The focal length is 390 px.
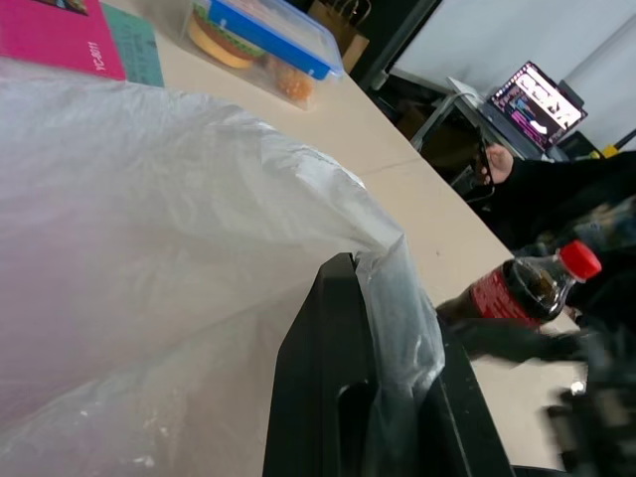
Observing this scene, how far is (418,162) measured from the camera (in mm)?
657

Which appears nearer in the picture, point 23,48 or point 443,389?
point 443,389

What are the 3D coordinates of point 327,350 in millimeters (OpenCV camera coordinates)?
(1, 17, 61)

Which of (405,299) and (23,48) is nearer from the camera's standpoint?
(405,299)

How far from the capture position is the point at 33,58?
0.772ft

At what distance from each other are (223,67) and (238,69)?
0.019 metres

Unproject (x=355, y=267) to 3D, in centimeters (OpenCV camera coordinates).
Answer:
(0.8, 0.6, 7.9)

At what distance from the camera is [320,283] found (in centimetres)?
7.5

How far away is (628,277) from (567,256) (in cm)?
73.0

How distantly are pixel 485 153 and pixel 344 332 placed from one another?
3.380ft

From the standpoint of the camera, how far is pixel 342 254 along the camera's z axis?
8.6 cm

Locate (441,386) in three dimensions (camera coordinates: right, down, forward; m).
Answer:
(0.019, 0.022, 0.059)

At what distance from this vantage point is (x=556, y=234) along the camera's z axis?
37.72 inches

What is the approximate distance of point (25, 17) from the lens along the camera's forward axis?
255 millimetres

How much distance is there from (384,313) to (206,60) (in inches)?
18.64

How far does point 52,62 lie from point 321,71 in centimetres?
29.4

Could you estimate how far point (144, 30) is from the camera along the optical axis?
1.211 feet

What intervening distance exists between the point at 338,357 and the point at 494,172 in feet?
3.388

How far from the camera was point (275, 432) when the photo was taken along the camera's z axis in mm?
56

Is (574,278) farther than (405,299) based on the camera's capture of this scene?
Yes

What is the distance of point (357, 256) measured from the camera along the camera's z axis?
8.2 centimetres
